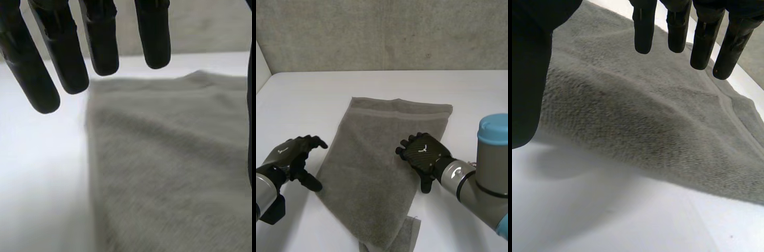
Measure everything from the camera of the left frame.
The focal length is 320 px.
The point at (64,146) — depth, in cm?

roughly 34.4 centimetres

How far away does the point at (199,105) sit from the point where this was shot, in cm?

roughly 44.8 centimetres

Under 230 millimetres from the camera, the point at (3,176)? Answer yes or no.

no

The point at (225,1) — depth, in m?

roughly 0.791 metres

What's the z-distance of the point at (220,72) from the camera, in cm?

roughly 62.4 centimetres

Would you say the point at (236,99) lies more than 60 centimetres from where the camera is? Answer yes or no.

no

